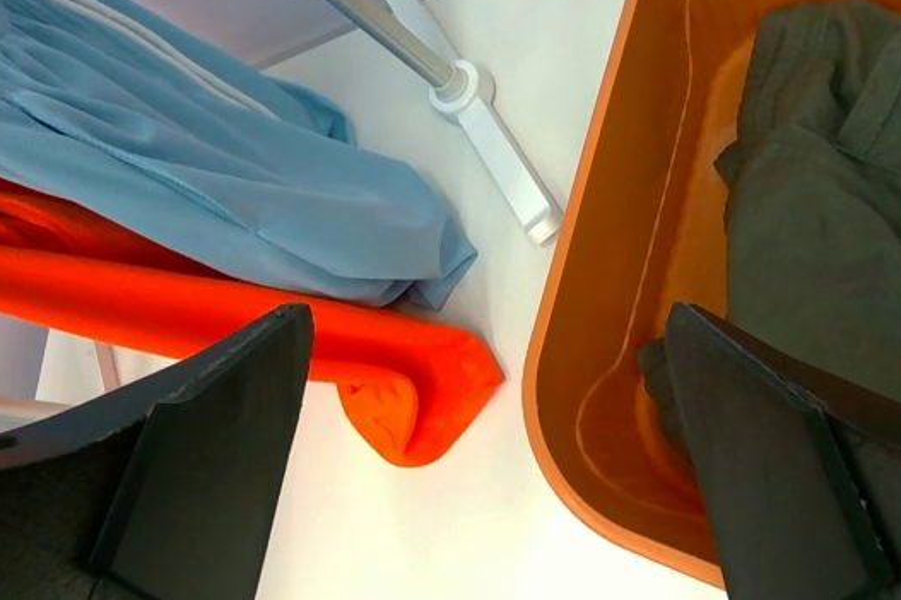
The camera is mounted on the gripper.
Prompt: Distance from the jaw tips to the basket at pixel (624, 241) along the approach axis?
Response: 18.1 cm

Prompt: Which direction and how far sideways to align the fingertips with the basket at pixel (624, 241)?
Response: right by 8.4 cm

